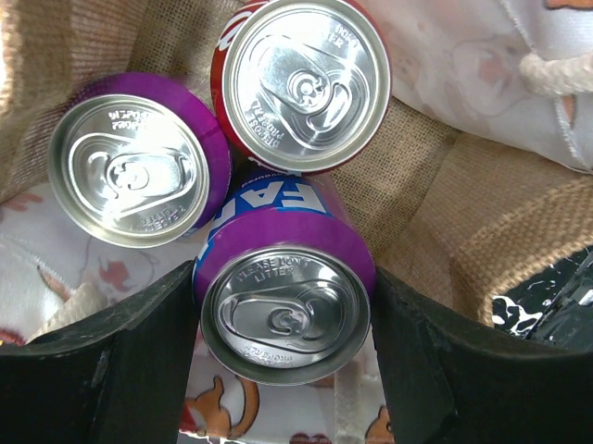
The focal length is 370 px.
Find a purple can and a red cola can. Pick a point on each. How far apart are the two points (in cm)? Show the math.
Purple can: pixel (283, 310), depth ≈ 11.2 cm
Red cola can: pixel (306, 83), depth ≈ 11.4 cm
Gap in the image plane ≈ 7.1 cm
Depth gap = 11.4 − 11.2 = 0.2 cm
Straight-line distance = √(gap in the image plane² + depth gap²) = √(7.1² + 0.2²) = 7.1 cm
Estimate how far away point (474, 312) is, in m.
0.120
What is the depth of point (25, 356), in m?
0.046
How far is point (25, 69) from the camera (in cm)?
8.0
